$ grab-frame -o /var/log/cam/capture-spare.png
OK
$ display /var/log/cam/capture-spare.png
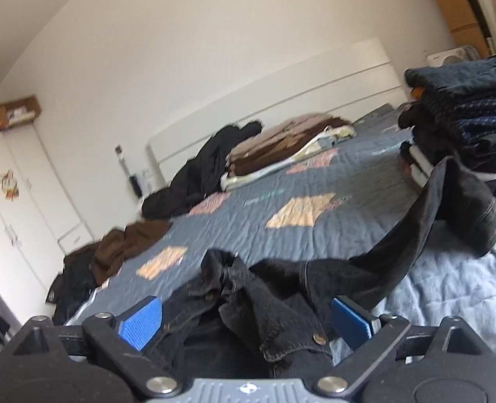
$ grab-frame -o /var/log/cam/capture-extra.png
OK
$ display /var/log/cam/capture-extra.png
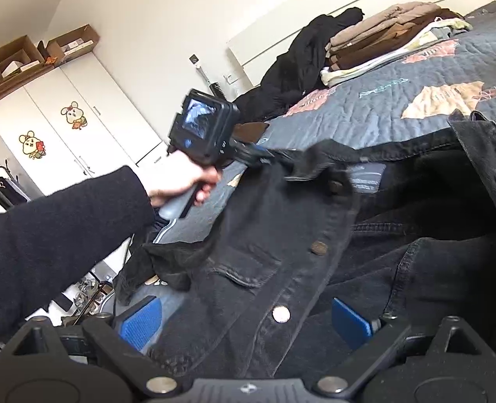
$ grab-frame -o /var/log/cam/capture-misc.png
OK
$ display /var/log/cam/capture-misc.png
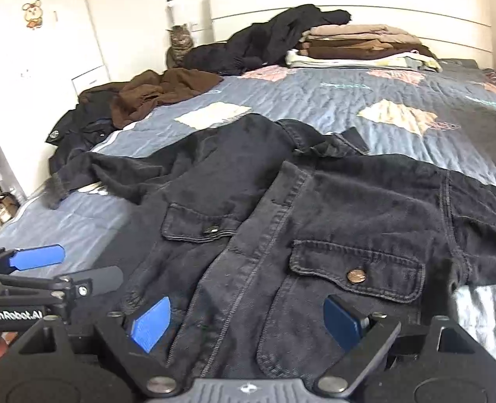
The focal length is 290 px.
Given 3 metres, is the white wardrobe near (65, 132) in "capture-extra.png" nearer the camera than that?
Yes
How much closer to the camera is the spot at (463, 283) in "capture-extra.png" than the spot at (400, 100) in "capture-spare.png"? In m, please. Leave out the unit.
1.35
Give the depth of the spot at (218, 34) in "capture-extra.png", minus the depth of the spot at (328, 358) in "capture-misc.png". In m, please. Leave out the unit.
1.47
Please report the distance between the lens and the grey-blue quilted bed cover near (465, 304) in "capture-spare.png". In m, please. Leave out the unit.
0.28
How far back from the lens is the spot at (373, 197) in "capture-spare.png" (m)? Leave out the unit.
0.70
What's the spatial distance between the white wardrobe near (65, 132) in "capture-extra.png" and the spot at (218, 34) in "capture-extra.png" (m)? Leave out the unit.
1.29
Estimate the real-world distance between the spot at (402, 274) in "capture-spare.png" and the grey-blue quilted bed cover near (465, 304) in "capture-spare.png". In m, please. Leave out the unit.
0.10
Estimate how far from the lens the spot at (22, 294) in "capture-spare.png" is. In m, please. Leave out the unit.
1.59
